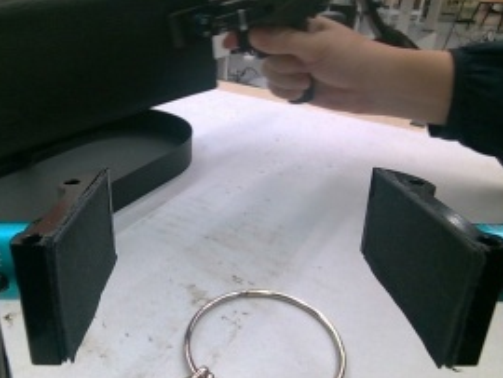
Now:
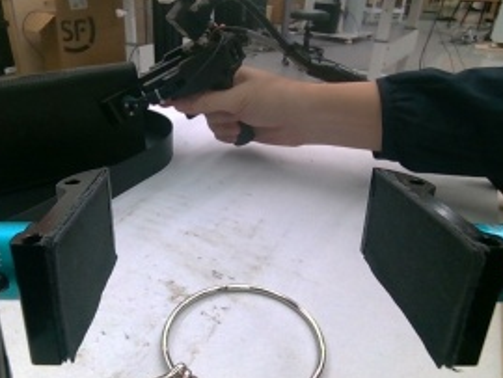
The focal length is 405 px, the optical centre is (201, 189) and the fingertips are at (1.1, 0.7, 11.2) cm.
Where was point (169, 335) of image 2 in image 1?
[191, 339]
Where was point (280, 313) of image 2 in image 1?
[299, 319]
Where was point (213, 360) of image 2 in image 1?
[234, 364]
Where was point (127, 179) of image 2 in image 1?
[146, 183]
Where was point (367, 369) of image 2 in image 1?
[387, 377]
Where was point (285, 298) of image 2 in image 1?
[304, 304]
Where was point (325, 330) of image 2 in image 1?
[344, 337]
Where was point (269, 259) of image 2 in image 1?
[288, 265]
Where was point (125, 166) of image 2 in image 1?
[143, 169]
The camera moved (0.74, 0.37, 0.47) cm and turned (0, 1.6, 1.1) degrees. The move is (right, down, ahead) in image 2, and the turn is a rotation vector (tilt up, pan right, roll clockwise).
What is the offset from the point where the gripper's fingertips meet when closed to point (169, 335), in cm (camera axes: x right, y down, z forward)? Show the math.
Match in image 1: (191, 339)
Lens distortion: small
Corrected for the turn = (191, 339) rotated by (0, -1.6, -1.1) degrees = (183, 339)
Disparity in x = 183 - 169 = 14 px
Pixels from centre = 183 - 201 = -18 px
Depth = (focal length × move right - pixels from centre × move ahead) / disparity = (405 × 0.74 - (-18) × 0.47) / 14 = (299.7 - (-8.46)) / 14 = 308.16 / 14 = 22.0 cm
Right of the camera = (x - centre x) × depth / focal length = (169 - 201) × 22.0 / 405 = -1.7 cm
Down from the camera = (y - centre y) × depth / focal length = (335 - 189) × 22.0 / 405 = 7.9 cm
Offset = (right, down, depth) - fingertips = (-1.7, 7.9, 22.0) - (1.1, 0.7, 11.2) = (-2.8, 7.2, 10.8) cm
Is that point where the fingertips would close? no
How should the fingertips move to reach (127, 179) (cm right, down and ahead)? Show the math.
Match in image 1: (146, 183)
Lens distortion: small
Corrected for the turn = (146, 183) rotated by (0, -1.6, -1.1) degrees = (134, 184)
Disparity in x = 134 - 127 = 7 px, too small to triangulate
Depth by eye ≈ 36.0 cm
Right of the camera = (x - centre x) × depth / focal length = (127 - 201) × 36.0 / 405 = -6.6 cm
Down from the camera = (y - centre y) × depth / focal length = (179 - 189) × 36.0 / 405 = -0.9 cm
Offset = (right, down, depth) - fingertips = (-6.6, -0.9, 36.0) - (1.1, 0.7, 11.2) = (-7.7, -1.6, 24.8) cm
Is that point where the fingertips would close? no
